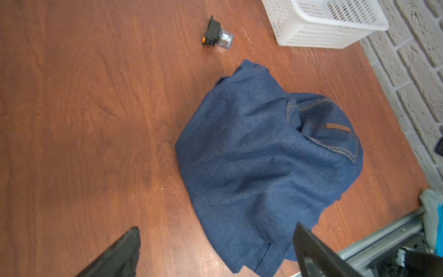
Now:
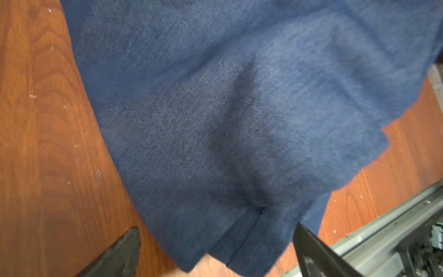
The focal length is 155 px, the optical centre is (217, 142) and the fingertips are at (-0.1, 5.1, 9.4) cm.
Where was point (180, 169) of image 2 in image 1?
[230, 222]
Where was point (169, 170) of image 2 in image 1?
[225, 223]
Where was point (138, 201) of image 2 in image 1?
[212, 238]
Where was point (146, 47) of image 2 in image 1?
[215, 171]
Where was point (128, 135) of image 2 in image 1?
[206, 207]
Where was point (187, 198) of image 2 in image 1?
[234, 236]
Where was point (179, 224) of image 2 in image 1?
[231, 249]
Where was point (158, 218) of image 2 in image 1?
[221, 246]
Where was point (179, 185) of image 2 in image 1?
[230, 230]
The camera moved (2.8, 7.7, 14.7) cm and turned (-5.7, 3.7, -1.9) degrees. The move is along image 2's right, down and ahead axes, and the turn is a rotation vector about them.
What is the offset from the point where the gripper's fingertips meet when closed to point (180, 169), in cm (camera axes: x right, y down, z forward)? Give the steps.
Same point in image 1: (230, 222)
Lens distortion: small
With the camera's turn undone = (230, 222) rotated by (5.7, -3.7, 1.9) degrees = (217, 203)
Parallax in x = 217 - 180 = 37 px
Pixels from centre = 217 - 217 = 0 px
Depth = (focal length · move right - pixels from centre · move ahead) / parallax = (155 · 2.8 - 0 · 14.7) / 37 = (434 - 0) / 37 = 434 / 37 = 11.7 cm
Right of the camera = (x - centre x) · depth / focal length = (180 - 217) · 11.7 / 155 = -2.8 cm
Down from the camera = (y - centre y) · depth / focal length = (169 - 142) · 11.7 / 155 = 2.0 cm
From the fingertips = (right, down, depth) - fingertips = (-2.8, 2.0, 11.7) - (-0.1, 5.1, 9.4) = (-2.7, -3.1, 2.3) cm
If I closed now, would that point be between the fingertips? no
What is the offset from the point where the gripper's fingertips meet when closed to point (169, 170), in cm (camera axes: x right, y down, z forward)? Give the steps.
Same point in image 1: (225, 223)
Lens distortion: small
With the camera's turn undone = (225, 223) rotated by (5.7, -3.7, 1.9) degrees = (213, 204)
Parallax in x = 213 - 169 = 44 px
Pixels from centre = 213 - 217 = -4 px
Depth = (focal length · move right - pixels from centre · move ahead) / parallax = (155 · 2.8 - (-4) · 14.7) / 44 = (434 - (-58.8)) / 44 = 492.8 / 44 = 11.2 cm
Right of the camera = (x - centre x) · depth / focal length = (169 - 217) · 11.2 / 155 = -3.5 cm
Down from the camera = (y - centre y) · depth / focal length = (170 - 142) · 11.2 / 155 = 2.0 cm
From the fingertips = (right, down, depth) - fingertips = (-3.5, 2.0, 11.2) - (-0.1, 5.1, 9.4) = (-3.4, -3.1, 1.8) cm
If I closed now, would that point be between the fingertips? no
